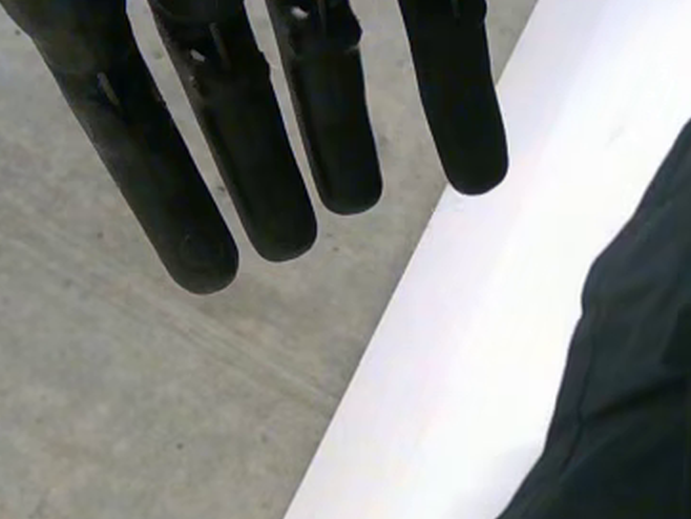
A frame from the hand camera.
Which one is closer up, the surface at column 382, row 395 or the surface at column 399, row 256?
surface at column 382, row 395

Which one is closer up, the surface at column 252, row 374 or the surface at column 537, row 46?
surface at column 252, row 374

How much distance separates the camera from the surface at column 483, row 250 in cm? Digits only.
45.9

